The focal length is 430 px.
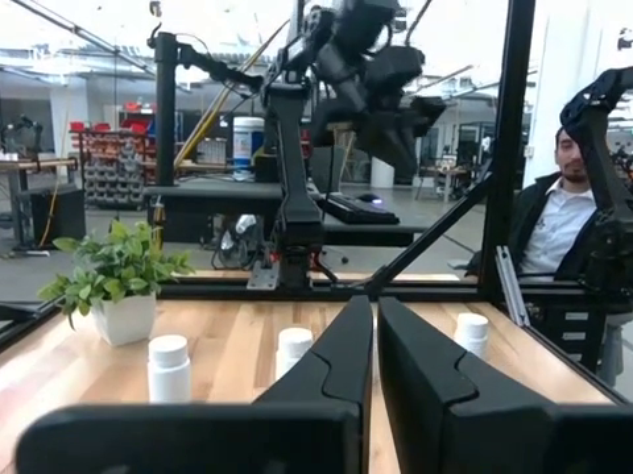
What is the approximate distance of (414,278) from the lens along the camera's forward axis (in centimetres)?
90.0

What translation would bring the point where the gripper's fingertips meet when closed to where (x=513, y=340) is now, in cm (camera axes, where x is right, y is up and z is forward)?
(28.7, -13.9, 52.9)

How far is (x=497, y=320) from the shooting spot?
711 mm

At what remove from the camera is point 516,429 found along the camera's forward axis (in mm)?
38

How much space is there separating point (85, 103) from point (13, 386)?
4.83 meters

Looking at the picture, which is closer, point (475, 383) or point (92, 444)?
point (92, 444)

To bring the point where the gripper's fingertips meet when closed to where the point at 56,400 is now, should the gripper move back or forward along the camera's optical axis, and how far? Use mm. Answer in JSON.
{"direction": "forward", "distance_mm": 379}

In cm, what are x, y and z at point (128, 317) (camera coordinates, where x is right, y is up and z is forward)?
(-26.0, -11.2, 60.0)

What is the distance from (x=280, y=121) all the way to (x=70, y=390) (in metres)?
0.50

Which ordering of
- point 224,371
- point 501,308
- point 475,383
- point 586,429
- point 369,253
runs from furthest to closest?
point 369,253
point 501,308
point 224,371
point 475,383
point 586,429

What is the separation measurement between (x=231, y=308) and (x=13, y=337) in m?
0.31

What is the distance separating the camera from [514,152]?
759mm

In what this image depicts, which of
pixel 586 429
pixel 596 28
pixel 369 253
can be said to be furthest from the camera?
pixel 596 28

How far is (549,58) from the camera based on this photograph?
3188 mm

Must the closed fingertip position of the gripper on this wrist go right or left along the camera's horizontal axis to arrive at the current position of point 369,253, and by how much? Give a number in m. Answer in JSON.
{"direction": "right", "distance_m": 0.143}

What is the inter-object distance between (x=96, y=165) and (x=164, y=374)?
441.1 cm

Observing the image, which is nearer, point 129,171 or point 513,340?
point 513,340

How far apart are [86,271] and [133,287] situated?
7.4cm

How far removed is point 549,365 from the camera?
0.57 m

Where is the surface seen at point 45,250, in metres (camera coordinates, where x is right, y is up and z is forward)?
(-2.300, -0.118, 3.702)

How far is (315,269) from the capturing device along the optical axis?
87.4 centimetres

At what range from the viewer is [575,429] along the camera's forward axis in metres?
0.03

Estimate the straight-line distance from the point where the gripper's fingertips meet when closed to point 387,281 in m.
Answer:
0.74

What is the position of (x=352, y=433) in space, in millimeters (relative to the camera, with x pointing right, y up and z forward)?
(3, -17, 36)

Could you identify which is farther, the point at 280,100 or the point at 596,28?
the point at 596,28

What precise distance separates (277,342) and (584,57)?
141.50 inches

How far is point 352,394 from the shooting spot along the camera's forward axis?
0.196 feet
